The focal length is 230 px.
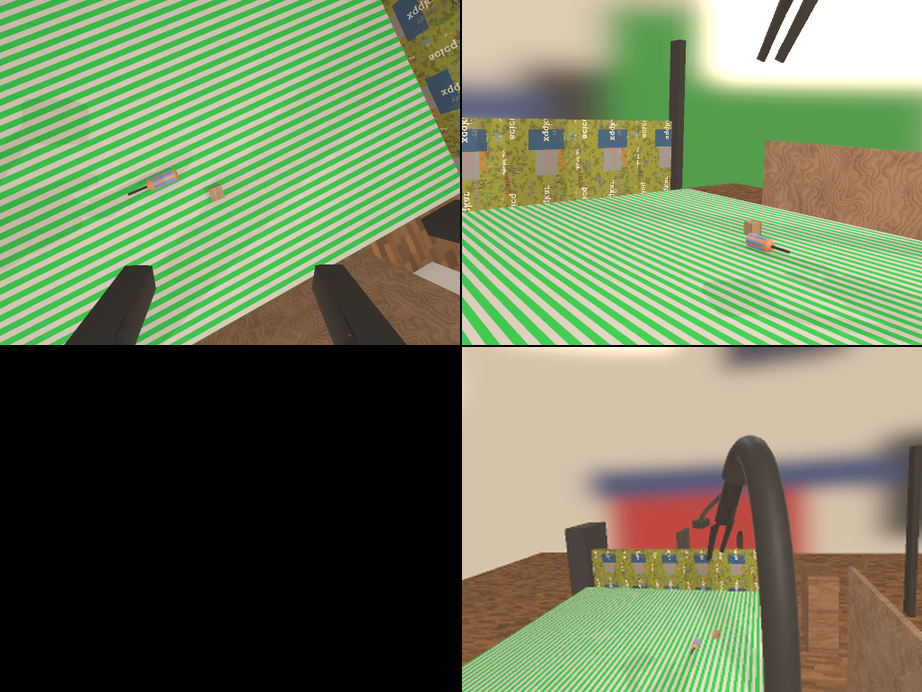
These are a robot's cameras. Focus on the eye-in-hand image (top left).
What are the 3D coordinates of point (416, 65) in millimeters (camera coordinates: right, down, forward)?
(405, -231, 488)

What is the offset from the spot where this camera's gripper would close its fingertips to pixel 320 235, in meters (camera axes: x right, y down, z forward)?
(0.155, 0.067, 0.298)

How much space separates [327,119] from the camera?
1.284 ft

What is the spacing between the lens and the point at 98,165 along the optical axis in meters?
0.351

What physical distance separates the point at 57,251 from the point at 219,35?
0.425 m

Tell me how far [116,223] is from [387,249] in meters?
1.508

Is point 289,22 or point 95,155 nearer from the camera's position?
point 95,155

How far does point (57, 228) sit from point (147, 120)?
0.215 m

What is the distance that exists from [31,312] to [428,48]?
33.19 inches

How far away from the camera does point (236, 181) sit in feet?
1.225

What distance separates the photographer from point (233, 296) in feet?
1.215

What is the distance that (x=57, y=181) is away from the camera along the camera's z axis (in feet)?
1.130

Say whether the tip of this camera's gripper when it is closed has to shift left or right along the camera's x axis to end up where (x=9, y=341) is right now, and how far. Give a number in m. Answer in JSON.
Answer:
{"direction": "left", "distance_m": 0.329}

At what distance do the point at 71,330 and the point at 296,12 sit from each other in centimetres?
62.9

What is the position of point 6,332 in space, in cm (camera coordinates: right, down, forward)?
(-33.1, 23.8, 33.4)

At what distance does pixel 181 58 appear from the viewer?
367 millimetres

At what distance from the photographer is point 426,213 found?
4.422ft

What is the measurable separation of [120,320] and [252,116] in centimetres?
34.7

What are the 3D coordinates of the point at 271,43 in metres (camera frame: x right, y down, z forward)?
(0.070, -0.219, 0.383)

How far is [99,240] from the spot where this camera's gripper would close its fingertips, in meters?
0.337

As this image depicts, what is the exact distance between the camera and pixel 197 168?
367 millimetres

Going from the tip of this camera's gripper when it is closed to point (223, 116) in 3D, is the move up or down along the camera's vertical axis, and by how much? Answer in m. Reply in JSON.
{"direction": "up", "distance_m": 0.134}

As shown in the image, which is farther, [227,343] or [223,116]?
[227,343]

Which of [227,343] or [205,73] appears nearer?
[205,73]

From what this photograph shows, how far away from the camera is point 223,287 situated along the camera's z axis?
0.369 meters
